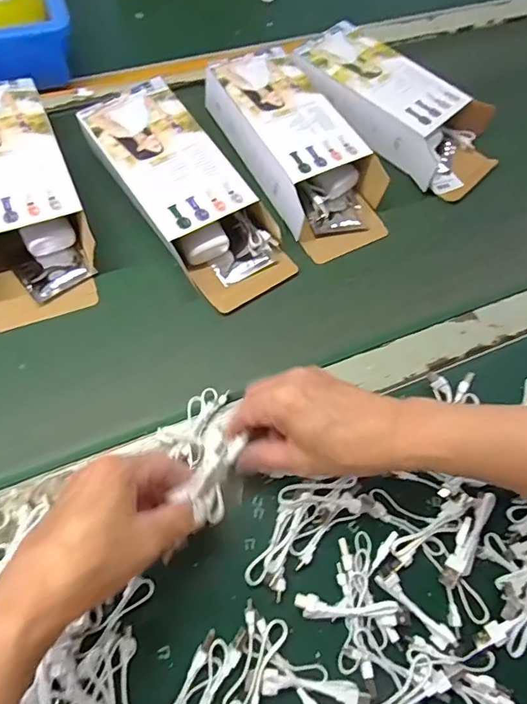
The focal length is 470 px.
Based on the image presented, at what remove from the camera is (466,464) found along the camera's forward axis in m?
0.274

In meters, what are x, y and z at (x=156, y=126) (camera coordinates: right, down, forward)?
(-0.107, -0.225, 0.468)

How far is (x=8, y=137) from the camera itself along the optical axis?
1.475 ft

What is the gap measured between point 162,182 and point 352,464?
1.027 ft

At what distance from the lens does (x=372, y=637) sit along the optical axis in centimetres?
32.4

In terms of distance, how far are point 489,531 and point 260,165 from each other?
406mm

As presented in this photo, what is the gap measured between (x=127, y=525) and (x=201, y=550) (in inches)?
4.42

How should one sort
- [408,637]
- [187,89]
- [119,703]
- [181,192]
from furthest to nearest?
[187,89], [181,192], [408,637], [119,703]

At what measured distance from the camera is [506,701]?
12.44 inches

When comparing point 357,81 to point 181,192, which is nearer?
point 181,192

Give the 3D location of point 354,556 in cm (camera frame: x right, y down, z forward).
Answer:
(6.8, 15.2, 34.8)

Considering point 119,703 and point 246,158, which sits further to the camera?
point 246,158

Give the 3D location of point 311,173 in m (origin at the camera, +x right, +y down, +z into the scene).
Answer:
(0.048, -0.177, 0.466)

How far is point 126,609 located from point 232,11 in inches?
28.69

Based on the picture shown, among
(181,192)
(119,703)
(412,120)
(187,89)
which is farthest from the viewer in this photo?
(187,89)

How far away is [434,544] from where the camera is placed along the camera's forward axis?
0.360 m

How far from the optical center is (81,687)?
0.969 ft

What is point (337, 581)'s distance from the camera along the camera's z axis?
1.109 ft

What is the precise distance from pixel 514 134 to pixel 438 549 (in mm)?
500

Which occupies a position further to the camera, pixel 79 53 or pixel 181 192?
pixel 79 53

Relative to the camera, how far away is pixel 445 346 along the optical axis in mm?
438

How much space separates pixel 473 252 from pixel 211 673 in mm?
487

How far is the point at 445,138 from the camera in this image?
0.557 metres
